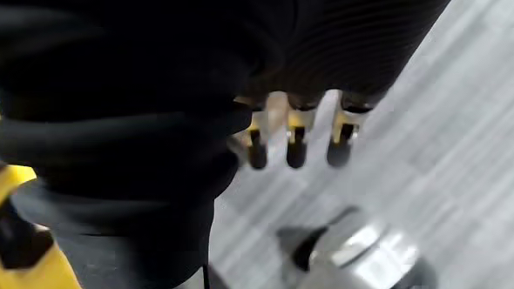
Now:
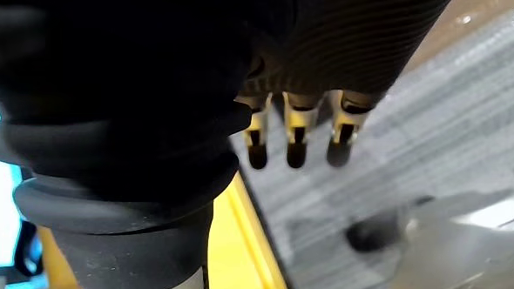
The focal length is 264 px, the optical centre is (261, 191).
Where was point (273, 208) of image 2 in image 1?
[222, 254]
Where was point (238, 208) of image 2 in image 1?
hidden
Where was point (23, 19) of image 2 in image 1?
on the gripper
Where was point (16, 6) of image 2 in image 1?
on the gripper
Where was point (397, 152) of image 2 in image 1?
[314, 172]
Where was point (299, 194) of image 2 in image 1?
[242, 234]
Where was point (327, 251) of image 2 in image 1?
[282, 279]
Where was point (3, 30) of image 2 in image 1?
on the gripper
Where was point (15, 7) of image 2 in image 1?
on the gripper
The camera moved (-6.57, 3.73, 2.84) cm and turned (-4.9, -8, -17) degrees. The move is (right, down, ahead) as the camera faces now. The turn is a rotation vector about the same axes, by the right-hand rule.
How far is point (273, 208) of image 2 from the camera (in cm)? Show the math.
Match in image 1: (222, 254)
Lens distortion: small
With the camera's turn undone = (222, 254) rotated by (4.9, 8, 17) degrees = (246, 222)
Shift in x = 246 - 273 = -27 px
Pixels from centre = 246 - 261 = -15 px
Depth = (focal length * move right - pixels from centre * move ahead) / shift = (264 * (-6.57) - (-15) * 2.84) / (-27) = (-1734.48 - (-42.6)) / (-27) = -1691.88 / (-27) = 62.7 cm
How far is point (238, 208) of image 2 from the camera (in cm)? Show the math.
Match in image 1: hidden, so can't triangulate
Depth ≈ 47.8 cm
